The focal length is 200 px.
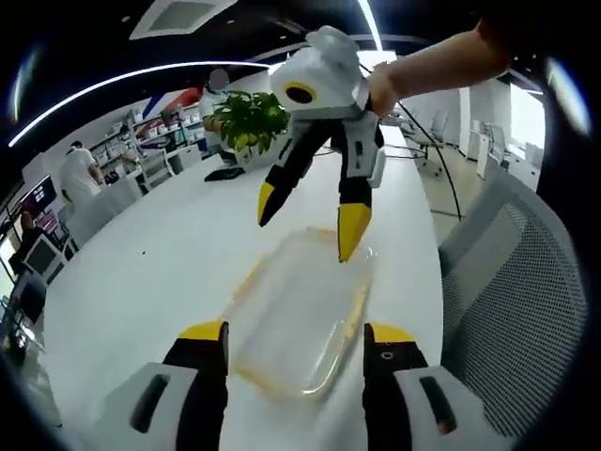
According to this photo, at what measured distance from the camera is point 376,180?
14.9cm

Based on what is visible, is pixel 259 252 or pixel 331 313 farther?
pixel 259 252

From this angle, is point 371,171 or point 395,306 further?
point 395,306

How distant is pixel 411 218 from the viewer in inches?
13.94

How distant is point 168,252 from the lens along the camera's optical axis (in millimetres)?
368

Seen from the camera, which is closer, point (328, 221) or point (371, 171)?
point (371, 171)

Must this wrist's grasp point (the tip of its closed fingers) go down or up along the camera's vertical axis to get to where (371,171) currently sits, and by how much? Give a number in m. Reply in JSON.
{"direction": "up", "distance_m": 0.099}

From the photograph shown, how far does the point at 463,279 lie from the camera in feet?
0.680

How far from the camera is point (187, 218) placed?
0.481 metres

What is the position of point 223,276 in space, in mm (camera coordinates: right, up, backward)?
(-115, -70, -296)

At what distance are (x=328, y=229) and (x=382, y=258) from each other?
11.6cm

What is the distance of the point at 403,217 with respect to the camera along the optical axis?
0.359 m

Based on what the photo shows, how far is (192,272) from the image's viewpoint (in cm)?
31.0

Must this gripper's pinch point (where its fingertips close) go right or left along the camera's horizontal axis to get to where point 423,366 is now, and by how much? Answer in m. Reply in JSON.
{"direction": "right", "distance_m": 0.054}

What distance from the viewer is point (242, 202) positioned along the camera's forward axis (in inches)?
19.68

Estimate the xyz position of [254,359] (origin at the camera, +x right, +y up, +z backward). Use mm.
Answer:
(-48, -141, -186)

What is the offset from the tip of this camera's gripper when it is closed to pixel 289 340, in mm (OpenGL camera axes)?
(-5, -72, -78)

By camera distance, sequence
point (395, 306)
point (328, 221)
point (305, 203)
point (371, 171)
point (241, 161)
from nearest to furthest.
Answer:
1. point (371, 171)
2. point (395, 306)
3. point (328, 221)
4. point (305, 203)
5. point (241, 161)

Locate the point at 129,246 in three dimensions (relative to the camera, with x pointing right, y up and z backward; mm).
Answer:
(-481, -40, -418)

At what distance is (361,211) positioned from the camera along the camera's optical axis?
148 mm

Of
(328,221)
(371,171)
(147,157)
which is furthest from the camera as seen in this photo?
(147,157)

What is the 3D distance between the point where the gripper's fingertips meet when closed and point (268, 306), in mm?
133

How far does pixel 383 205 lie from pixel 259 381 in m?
0.396

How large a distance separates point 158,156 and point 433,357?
3.382 meters

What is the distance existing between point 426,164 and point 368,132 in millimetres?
3427

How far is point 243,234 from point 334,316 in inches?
9.47

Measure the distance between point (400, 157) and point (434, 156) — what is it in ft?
10.590
